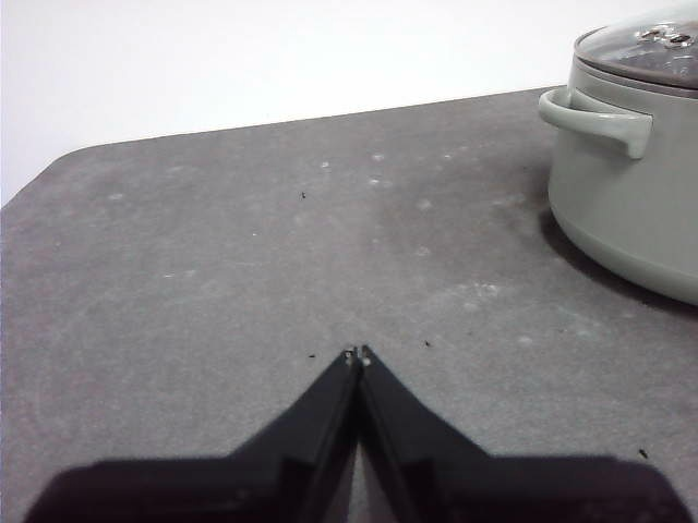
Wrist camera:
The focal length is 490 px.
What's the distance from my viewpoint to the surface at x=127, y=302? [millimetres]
~376 mm
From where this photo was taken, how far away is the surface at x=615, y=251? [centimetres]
~31.5 cm
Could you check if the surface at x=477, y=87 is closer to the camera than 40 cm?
No
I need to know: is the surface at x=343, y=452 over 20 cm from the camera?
No
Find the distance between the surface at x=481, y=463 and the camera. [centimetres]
~5.6 cm
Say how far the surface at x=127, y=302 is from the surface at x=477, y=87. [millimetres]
~616 mm
